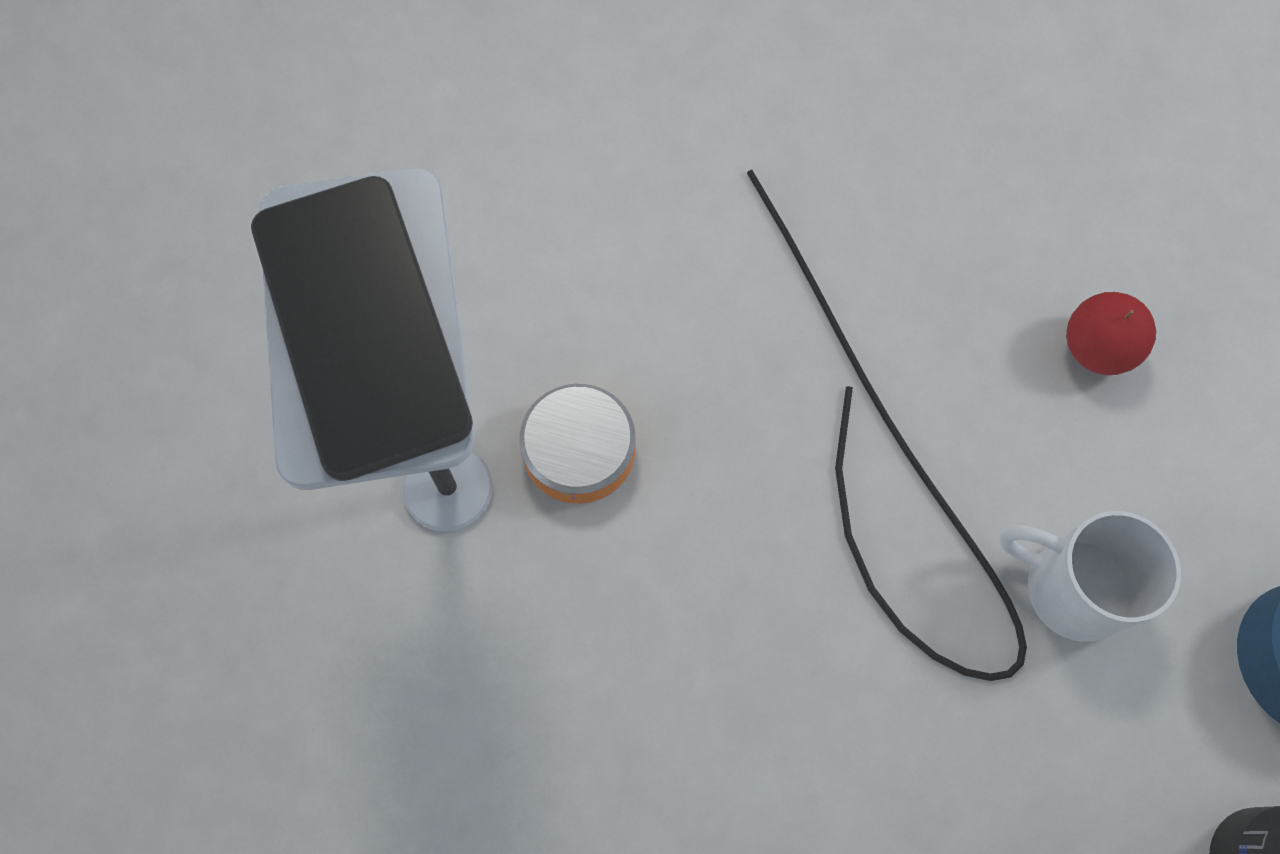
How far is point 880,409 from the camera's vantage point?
0.884 meters

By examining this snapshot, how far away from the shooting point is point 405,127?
969mm

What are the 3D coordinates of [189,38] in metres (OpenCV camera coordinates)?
(-0.387, -0.334, 0.996)

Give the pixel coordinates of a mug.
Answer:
(1103, 568)

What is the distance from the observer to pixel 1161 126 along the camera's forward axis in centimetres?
97.8

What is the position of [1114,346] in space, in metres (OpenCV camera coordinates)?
(0.349, -0.059, 0.854)

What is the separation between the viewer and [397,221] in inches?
23.18

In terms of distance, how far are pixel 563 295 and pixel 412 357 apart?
365mm

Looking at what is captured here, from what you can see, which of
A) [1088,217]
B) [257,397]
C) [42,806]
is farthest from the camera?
[1088,217]

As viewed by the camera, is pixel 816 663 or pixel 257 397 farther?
pixel 257 397

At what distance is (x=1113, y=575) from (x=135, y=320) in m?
0.767

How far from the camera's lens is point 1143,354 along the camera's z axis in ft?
2.822

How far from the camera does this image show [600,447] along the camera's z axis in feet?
2.755

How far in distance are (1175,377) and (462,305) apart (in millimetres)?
560

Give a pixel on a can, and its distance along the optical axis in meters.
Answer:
(578, 443), 0.841 meters

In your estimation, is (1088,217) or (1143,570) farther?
(1088,217)

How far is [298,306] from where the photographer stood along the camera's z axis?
1.878 ft

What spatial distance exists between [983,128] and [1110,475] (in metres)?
0.312

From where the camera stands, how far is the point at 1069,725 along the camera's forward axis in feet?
2.664
